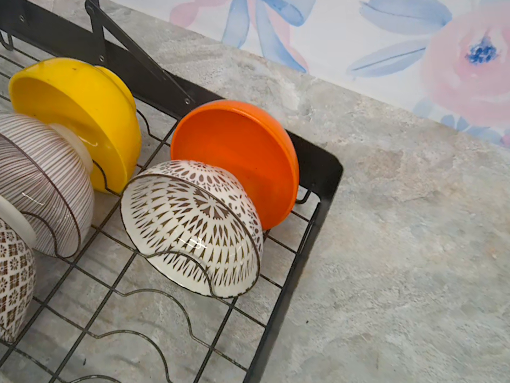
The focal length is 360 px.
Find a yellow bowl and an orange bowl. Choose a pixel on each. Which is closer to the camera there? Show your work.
Yellow bowl: at (71, 93), depth ≈ 25.0 cm
Orange bowl: at (229, 133), depth ≈ 28.7 cm
Comparison: 25.0 < 28.7
Closer: yellow bowl
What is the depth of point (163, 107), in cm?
37.0
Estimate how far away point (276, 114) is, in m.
0.42
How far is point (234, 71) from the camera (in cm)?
44.5
